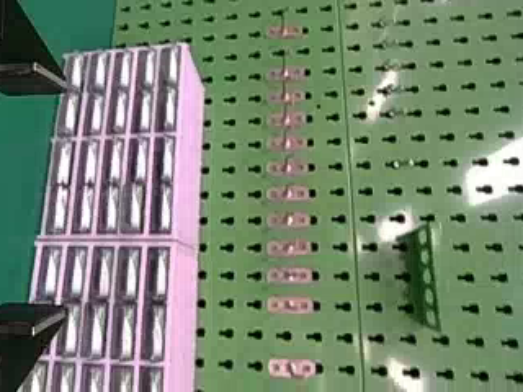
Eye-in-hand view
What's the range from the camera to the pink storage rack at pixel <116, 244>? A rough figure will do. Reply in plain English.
The camera is 516 millimeters from the pink storage rack at pixel <116, 244>.
